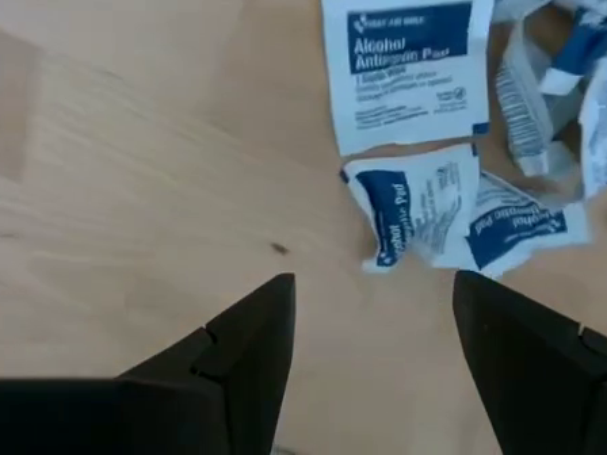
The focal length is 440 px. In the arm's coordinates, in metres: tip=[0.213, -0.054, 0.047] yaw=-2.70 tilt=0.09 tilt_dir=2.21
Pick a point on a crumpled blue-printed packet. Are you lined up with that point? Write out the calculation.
Crumpled blue-printed packet: pixel (408, 205)
Spot straight below the gripper: (361, 214)
Error right in the picture ≈ 0.015 m
Error up in the picture ≈ 0.005 m
Picture right, in the arm's axes = (cos(yaw), sin(yaw)) = (cos(-2.70), sin(-2.70)) = (-0.904, -0.427)
Picture up, in the arm's axes = (-sin(yaw), cos(yaw)) = (0.427, -0.904)
Move = error right × picture right + error up × picture up = 0.015 × (-0.904, -0.427) + 0.005 × (0.427, -0.904) = (-0.011, -0.011) m
Goal = tip + move = (0.213, -0.054) + (-0.011, -0.011) = (0.202, -0.065) m
Distance to move = √((-0.011)² + (-0.011)²) = 0.016 m
Lined up (within 0.02 m)? 0.016 < 0.02, so yes
